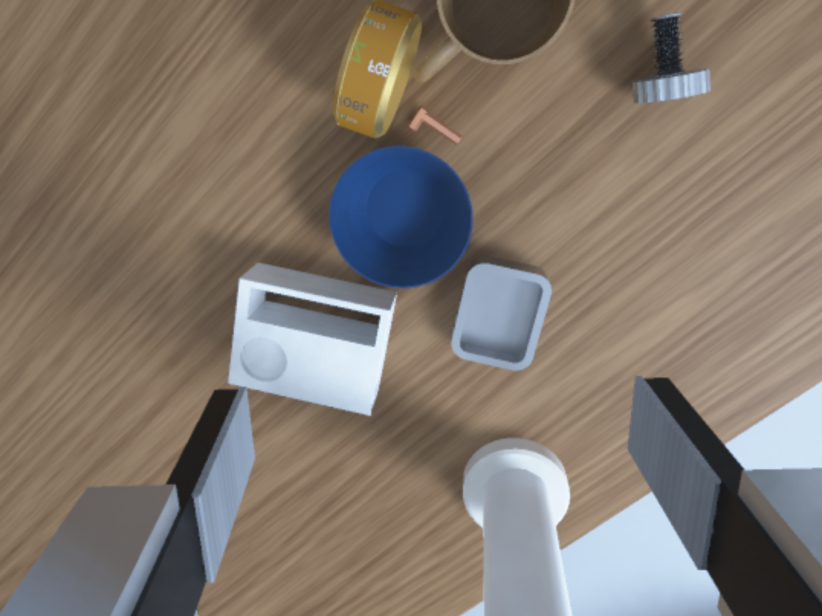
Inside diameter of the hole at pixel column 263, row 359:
3.8 cm
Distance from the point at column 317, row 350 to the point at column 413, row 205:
13.6 cm
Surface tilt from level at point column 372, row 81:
7 deg
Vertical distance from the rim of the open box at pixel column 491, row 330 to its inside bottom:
1.6 cm
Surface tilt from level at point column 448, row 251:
61 deg
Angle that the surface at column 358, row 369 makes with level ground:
0 deg
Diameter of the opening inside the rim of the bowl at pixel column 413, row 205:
10.2 cm
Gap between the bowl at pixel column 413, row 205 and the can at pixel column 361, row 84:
0.8 cm
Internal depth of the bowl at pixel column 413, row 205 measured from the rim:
3.6 cm
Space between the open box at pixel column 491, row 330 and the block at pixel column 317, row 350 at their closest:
5.1 cm
